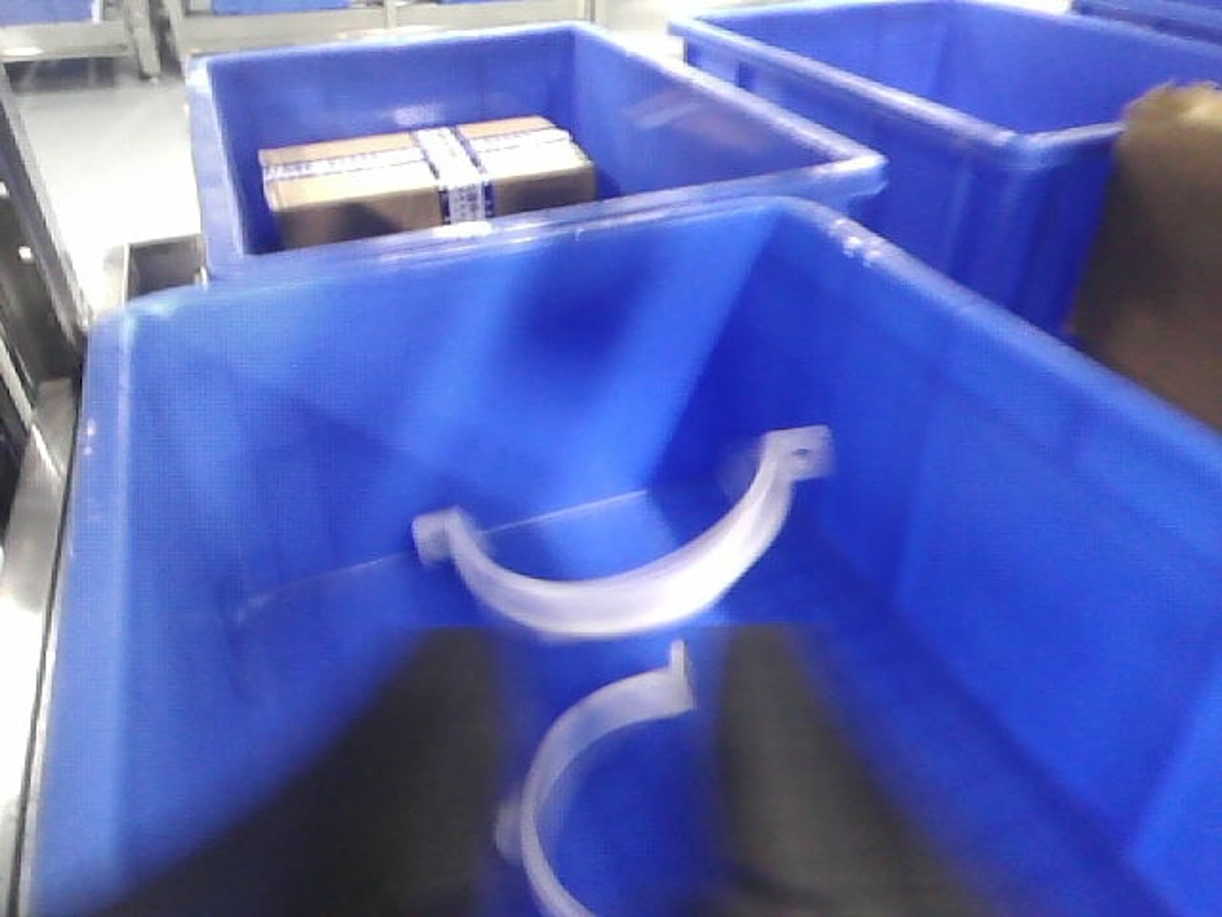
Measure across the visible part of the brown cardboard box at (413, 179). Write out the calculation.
True size ≈ 25.5 cm
Edge pixels: (267, 200), (585, 155)
Apparent size = √((585 − 267)² + (200 − 155)²) = 321 px
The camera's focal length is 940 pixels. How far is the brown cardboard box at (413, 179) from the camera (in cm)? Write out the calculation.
Depth = focal length × true size ÷ apparent size = 940 × 25.5 ÷ 321 = 74.7 cm
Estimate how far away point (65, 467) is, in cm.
58.6
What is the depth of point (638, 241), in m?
0.466
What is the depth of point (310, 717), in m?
0.404
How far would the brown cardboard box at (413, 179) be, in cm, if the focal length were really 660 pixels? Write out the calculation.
Depth = focal length × true size ÷ apparent size = 660 × 25.5 ÷ 321 = 52.4 cm
